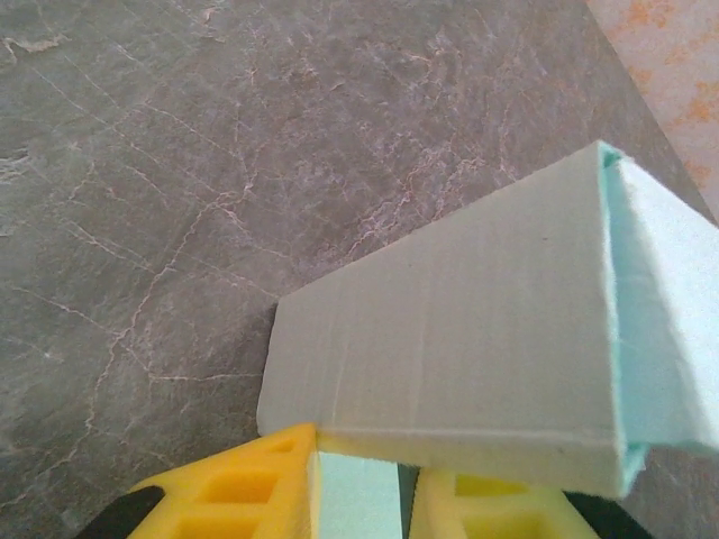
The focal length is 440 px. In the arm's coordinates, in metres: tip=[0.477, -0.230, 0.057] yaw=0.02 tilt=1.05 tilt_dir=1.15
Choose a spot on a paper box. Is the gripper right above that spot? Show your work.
Paper box: pixel (449, 348)
Spot straight below the gripper: (359, 434)
Offset right in the image ≈ -0.009 m, ignoring height (the point only appears right of the landing spot because of the viewpoint)
Offset up in the image ≈ 0.009 m
Image right, in the arm's axes = (cos(yaw), sin(yaw)) = (cos(0.02), sin(0.02)) = (1.000, 0.020)
Image up, in the arm's axes = (-sin(yaw), cos(yaw)) = (-0.020, 1.000)
Move = offset right × image right + offset up × image up = -0.009 × (1.000, 0.020) + 0.009 × (-0.020, 1.000) = (-0.009, 0.009) m
Goal = tip + move = (0.477, -0.230) + (-0.009, 0.009) = (0.468, -0.221) m
Length of the move = √((-0.009)² + 0.009²) = 0.013 m
Lined up (within 0.02 m)? 0.013 < 0.02, so yes
